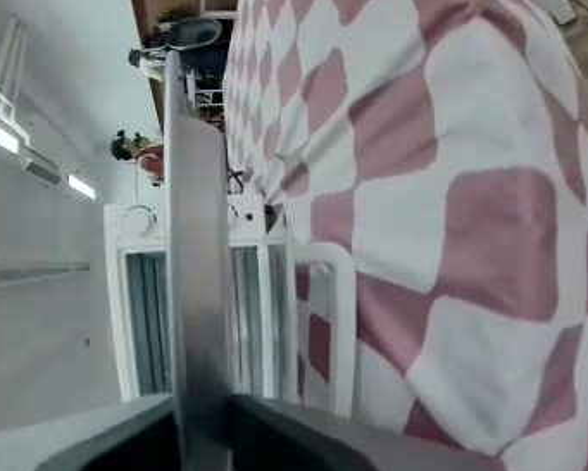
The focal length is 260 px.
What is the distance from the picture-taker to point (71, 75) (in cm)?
269.0

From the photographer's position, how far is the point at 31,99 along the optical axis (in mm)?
2347

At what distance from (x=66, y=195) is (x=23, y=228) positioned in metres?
1.644

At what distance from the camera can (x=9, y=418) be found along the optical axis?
4.902ft

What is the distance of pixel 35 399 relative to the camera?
212.4cm

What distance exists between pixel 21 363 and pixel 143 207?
4.227 m

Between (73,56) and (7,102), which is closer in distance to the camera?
(7,102)

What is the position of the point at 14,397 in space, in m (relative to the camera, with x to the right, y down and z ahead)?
(-3.519, 2.095, 1.712)

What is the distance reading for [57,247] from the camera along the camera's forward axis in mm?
3458

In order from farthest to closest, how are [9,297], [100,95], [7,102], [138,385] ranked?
[100,95] > [9,297] > [7,102] > [138,385]

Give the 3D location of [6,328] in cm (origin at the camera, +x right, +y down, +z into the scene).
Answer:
(-360.3, 111.8, 188.2)

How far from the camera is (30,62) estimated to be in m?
2.081

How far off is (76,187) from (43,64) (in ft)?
6.764

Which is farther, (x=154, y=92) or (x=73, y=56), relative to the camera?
(x=154, y=92)

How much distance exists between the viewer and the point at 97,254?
15.952ft

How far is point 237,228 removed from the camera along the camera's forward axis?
399mm

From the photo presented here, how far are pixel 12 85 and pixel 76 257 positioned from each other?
377.3 cm
